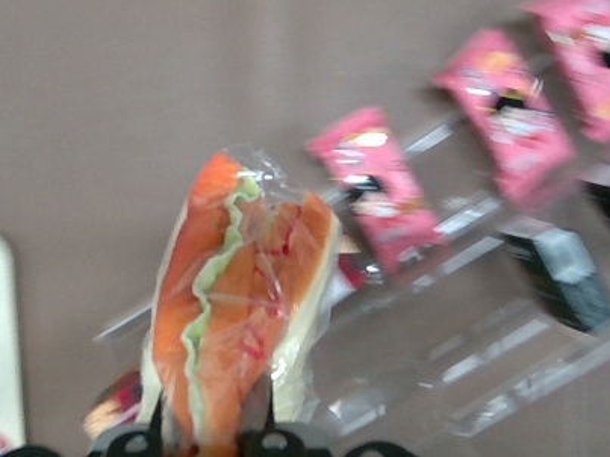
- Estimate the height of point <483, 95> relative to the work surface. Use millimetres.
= 67
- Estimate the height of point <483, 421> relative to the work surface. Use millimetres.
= 0
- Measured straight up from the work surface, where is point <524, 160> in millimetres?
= 67
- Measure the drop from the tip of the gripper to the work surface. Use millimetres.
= 372
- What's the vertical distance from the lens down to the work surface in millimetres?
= 523
